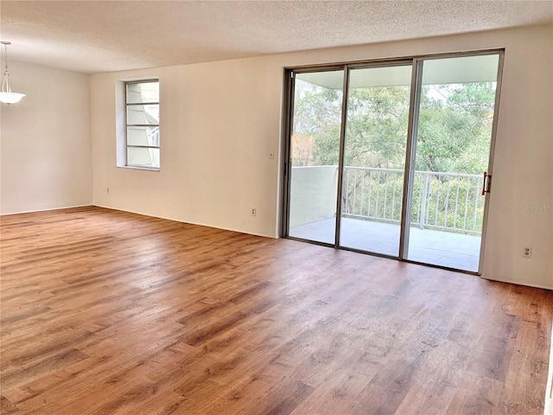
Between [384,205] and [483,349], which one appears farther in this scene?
[384,205]

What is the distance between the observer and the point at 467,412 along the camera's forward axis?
76.0 inches

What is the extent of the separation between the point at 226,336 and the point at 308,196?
3.08 metres

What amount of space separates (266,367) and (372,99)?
134 inches

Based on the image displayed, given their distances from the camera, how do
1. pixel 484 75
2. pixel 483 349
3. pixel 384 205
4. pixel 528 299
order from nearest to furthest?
pixel 483 349 → pixel 528 299 → pixel 484 75 → pixel 384 205

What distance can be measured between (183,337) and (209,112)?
4001 mm

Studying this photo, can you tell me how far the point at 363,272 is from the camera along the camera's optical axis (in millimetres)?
4070

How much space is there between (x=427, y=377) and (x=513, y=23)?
3.16 metres

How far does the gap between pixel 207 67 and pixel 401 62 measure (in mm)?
2781

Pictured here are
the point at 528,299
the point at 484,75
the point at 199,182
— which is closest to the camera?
the point at 528,299

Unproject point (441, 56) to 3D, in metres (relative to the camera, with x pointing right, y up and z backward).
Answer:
(1.69, 1.54, -4.16)

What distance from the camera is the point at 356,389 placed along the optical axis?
6.88 feet

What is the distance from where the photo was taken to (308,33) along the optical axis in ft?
13.5

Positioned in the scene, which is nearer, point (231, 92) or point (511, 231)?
point (511, 231)

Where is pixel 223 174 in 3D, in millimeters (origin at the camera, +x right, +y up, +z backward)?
(-770, 482, -5879)

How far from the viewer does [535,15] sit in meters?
3.36

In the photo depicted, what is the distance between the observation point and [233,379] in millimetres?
2145

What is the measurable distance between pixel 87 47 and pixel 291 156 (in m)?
2.93

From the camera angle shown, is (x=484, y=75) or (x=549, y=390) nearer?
(x=549, y=390)

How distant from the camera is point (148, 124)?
695 cm

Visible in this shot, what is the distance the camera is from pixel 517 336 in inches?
108

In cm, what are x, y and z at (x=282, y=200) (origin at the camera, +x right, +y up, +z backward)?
(8, 10, -544)

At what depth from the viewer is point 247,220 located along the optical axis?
5.73m
